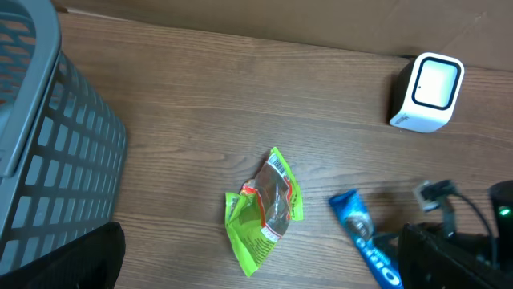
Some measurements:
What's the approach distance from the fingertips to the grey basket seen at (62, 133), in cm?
18
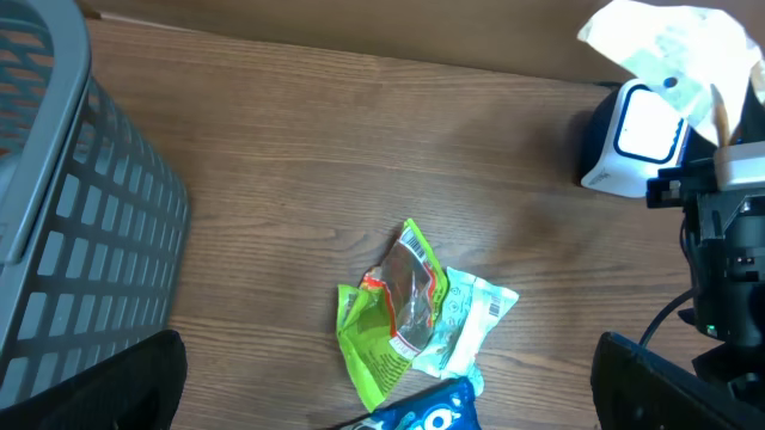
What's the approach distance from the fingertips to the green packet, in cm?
25
